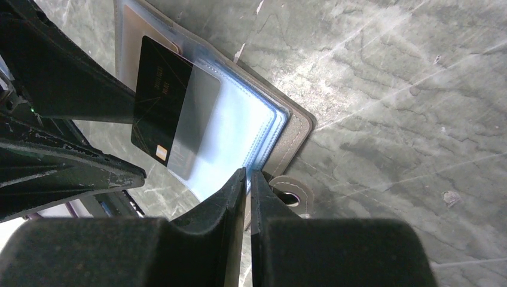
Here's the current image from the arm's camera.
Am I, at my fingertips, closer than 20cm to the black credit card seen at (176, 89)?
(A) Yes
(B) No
A
